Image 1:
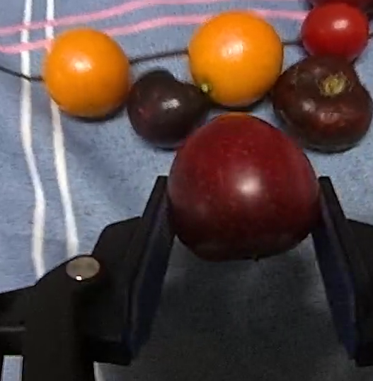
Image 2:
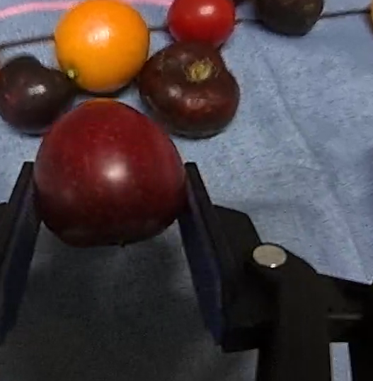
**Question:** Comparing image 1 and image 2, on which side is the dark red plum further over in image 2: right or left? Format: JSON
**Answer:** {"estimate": "left"}

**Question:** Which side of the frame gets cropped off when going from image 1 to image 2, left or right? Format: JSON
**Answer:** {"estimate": "left"}

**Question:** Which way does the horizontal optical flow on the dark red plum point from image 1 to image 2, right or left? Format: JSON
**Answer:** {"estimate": "left"}

